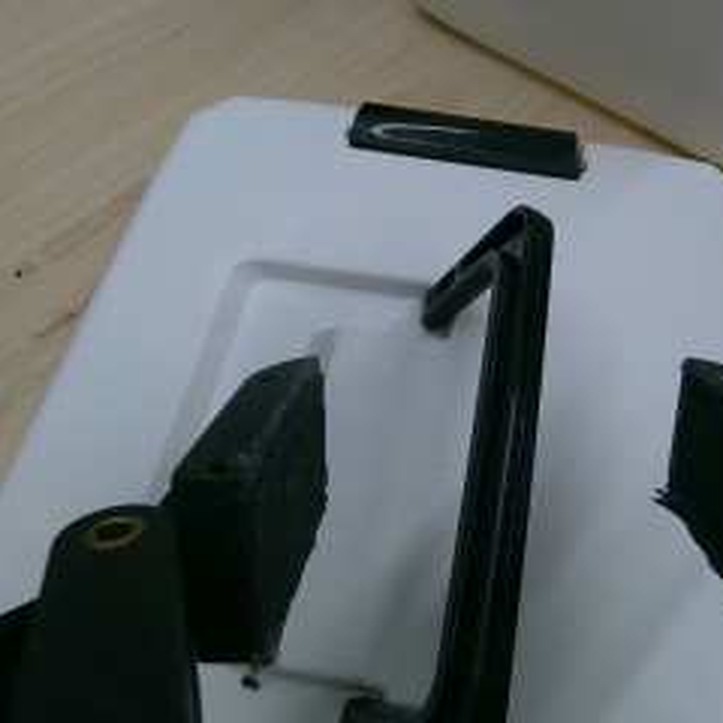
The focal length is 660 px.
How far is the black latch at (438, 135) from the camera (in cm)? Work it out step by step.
Actual size ~ 6.8 cm
Endpoints: (355, 123), (581, 157)
Apparent size = sqrt((581 - 355)**2 + (157 - 123)**2) = 229 px
Distance = focal length * actual size / apparent size = 660 * 6.8 / 229 = 19.6 cm
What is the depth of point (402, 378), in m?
0.166
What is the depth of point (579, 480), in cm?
15.4
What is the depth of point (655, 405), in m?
0.163
